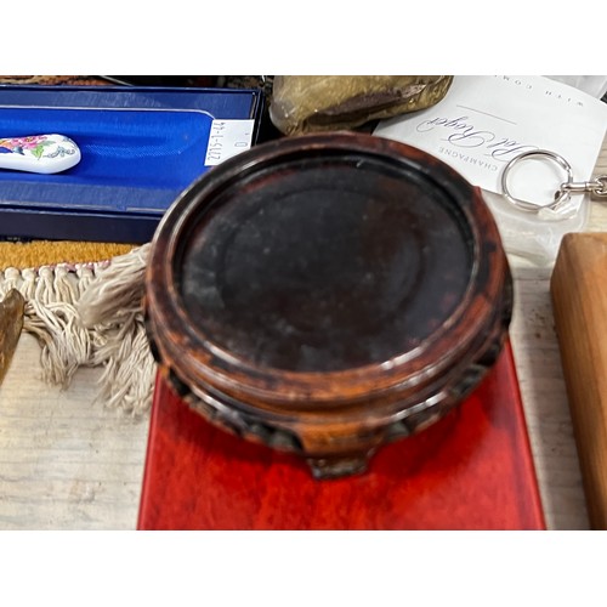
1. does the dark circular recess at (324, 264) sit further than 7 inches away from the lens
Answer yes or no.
Yes
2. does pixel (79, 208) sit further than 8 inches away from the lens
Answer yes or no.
Yes
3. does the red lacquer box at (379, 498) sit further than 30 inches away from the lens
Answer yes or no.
No
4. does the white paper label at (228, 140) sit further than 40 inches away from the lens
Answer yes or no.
No
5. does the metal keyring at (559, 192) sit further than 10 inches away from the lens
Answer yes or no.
Yes
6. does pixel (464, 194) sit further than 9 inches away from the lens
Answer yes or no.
Yes
